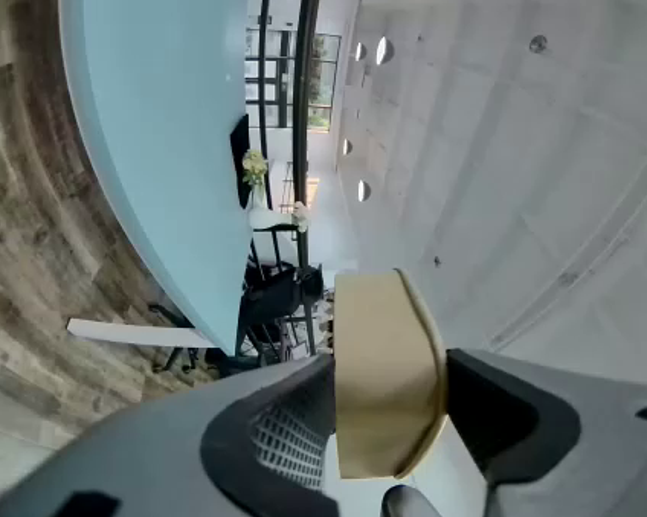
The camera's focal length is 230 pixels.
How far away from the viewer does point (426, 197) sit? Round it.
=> 476 centimetres
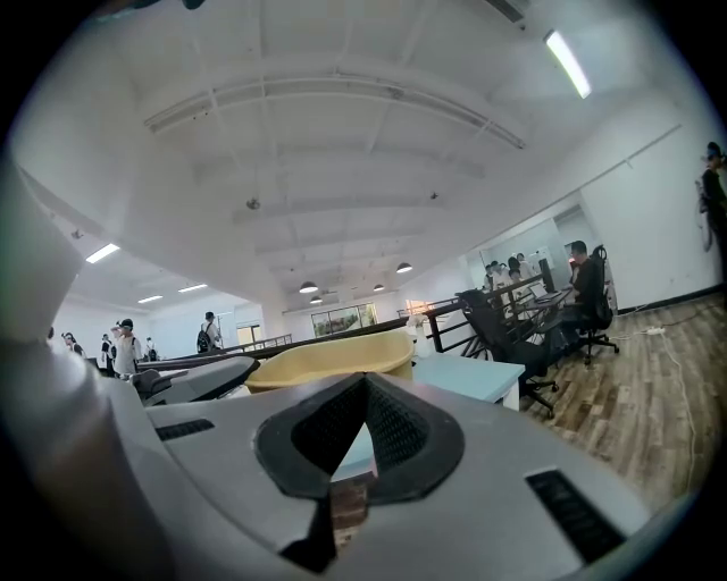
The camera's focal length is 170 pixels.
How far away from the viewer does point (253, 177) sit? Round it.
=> 242 centimetres
